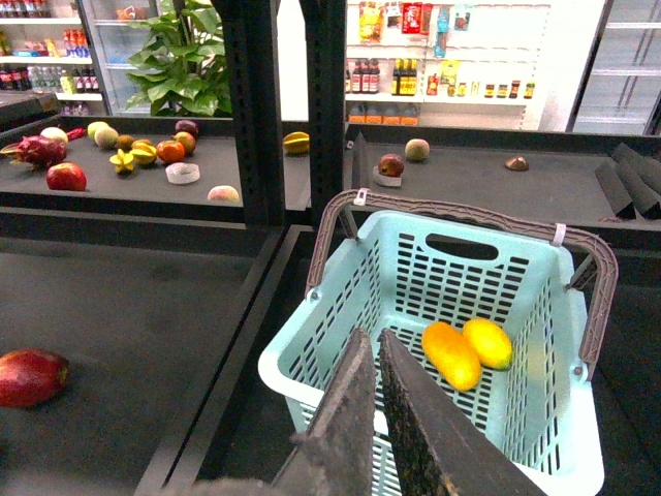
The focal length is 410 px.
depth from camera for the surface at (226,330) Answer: Around 62.6 cm.
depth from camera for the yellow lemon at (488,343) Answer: Around 60.3 cm.
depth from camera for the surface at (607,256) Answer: Around 36.6 cm.
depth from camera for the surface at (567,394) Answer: Around 36.6 cm.
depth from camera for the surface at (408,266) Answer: Around 66.9 cm.
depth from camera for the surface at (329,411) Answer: Around 6.7 cm.
